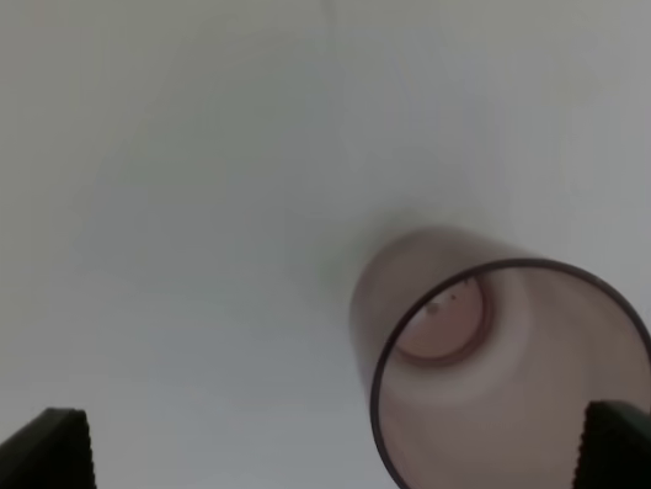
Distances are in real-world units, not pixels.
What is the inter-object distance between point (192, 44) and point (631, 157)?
0.157 m

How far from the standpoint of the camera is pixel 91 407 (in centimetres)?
26.8

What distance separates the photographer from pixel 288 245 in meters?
0.264

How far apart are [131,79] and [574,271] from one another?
0.545 ft

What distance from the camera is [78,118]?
251 mm

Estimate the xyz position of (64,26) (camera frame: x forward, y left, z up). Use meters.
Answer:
(0.246, 0.085, 0.071)

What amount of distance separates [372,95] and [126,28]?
0.278ft

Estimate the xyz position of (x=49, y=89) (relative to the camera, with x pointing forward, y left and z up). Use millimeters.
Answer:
(248, 92, 51)

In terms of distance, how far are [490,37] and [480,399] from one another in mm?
124

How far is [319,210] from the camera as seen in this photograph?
0.861ft

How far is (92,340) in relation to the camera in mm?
264

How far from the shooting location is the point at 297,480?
279 mm

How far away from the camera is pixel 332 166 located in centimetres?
26.0

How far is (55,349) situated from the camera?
0.864 ft

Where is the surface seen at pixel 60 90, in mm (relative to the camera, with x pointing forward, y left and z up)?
(249, 88, 51)

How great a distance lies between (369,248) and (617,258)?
3.51 inches

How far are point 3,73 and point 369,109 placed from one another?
122 millimetres

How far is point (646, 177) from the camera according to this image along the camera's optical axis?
0.268 m
